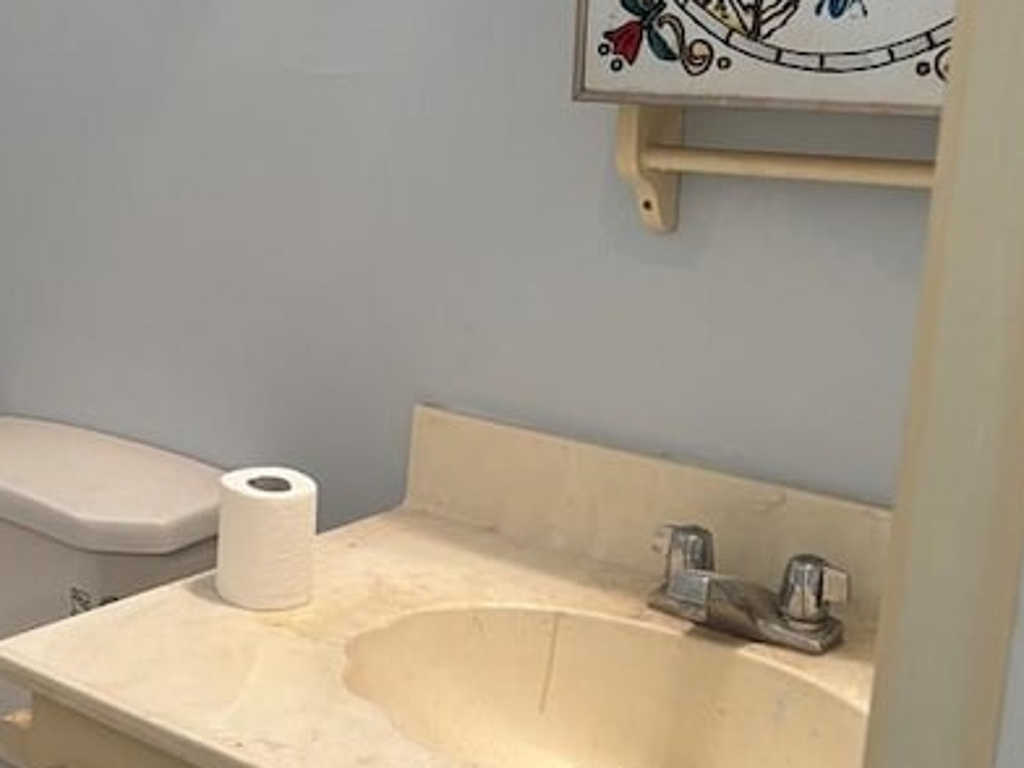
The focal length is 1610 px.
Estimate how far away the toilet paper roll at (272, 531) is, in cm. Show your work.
Endpoints: (265, 467), (265, 612)
True size: about 11.6 cm
Size in pixels = 612 - 467 = 145 px
Distance from the camera = focal length * true size / size in pixels = 1610 * 11.6 / 145 = 128.8 cm
